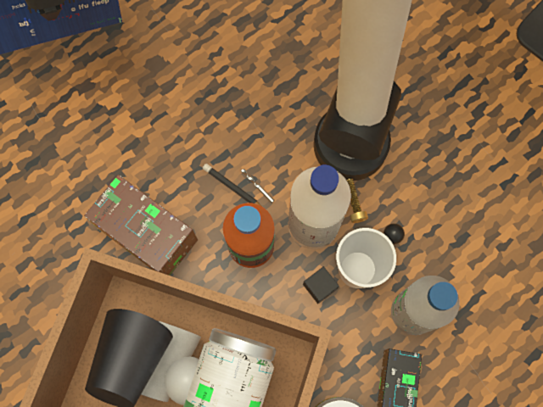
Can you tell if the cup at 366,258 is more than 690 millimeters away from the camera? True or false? true
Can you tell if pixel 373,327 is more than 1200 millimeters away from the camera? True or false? false
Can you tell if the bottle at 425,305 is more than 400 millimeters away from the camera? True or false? true
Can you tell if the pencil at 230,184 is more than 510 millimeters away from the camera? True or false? true
